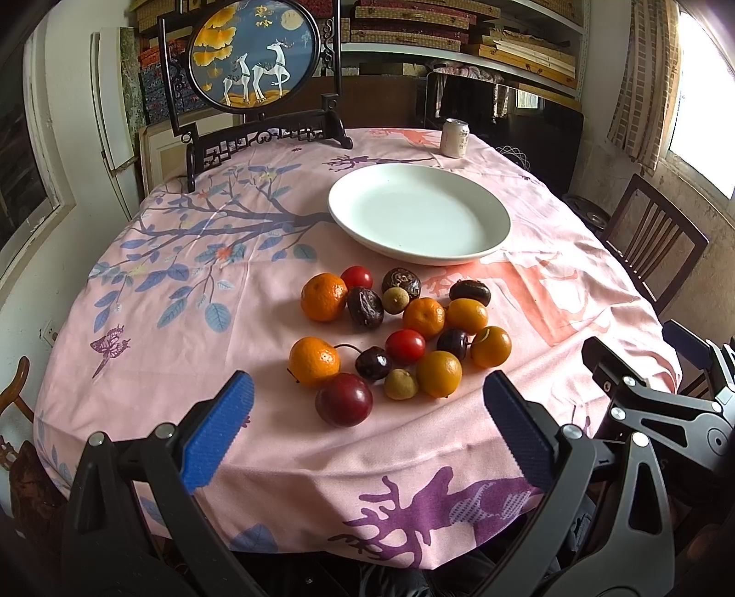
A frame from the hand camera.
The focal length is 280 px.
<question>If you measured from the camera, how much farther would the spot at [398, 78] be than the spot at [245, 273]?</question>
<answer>Approx. 0.718m.</answer>
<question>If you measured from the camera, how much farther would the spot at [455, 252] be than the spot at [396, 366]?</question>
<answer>Approx. 0.107m.</answer>
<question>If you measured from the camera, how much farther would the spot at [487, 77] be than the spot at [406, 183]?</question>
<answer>Approx. 0.651m.</answer>
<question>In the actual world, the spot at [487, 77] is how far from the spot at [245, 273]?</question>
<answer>Approx. 1.590m.</answer>
